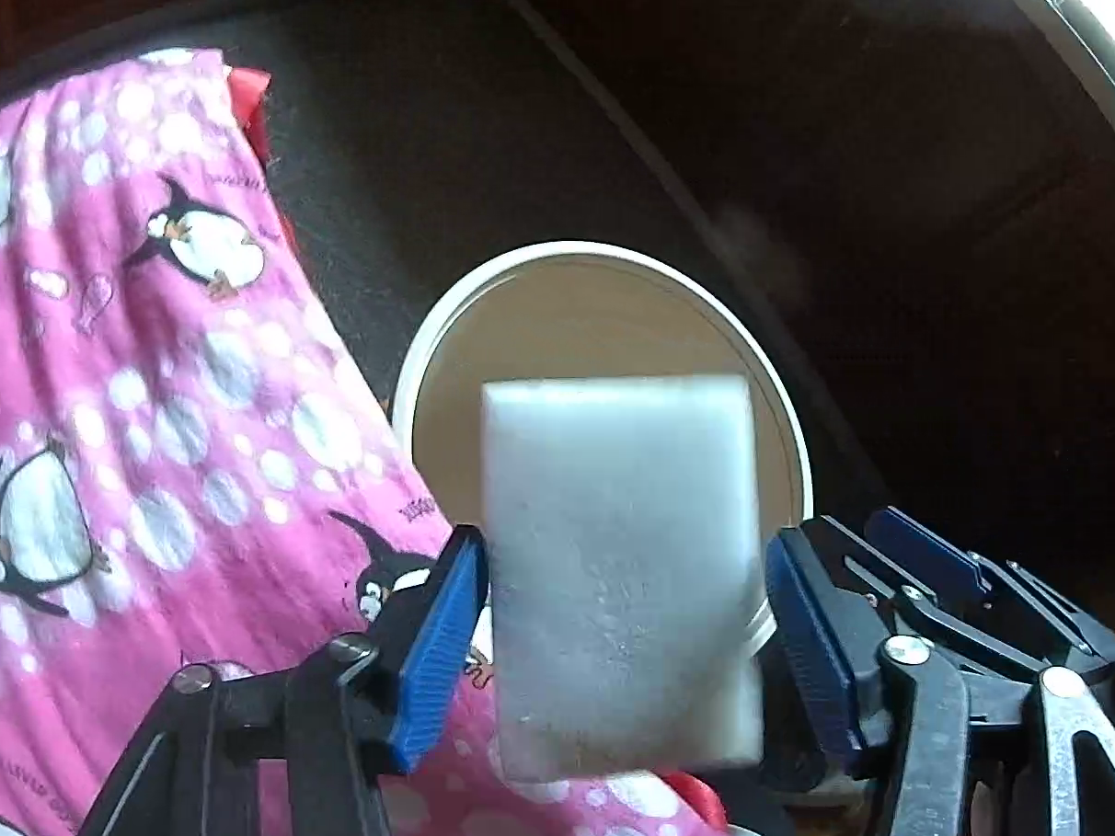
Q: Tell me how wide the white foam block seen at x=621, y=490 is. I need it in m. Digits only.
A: 0.05
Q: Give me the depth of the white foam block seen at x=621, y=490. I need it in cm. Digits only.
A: 11
